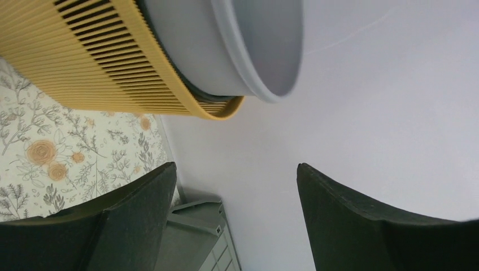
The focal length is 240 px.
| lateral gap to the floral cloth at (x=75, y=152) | left: 29.2 cm |
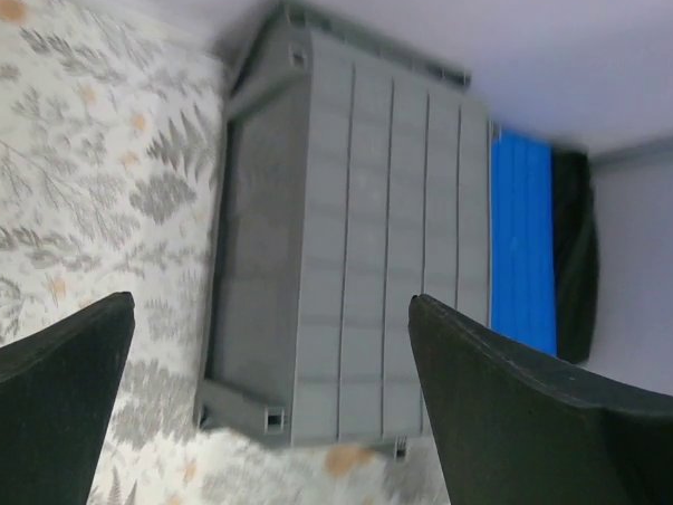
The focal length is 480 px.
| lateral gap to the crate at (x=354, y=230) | right: 7.2 cm |
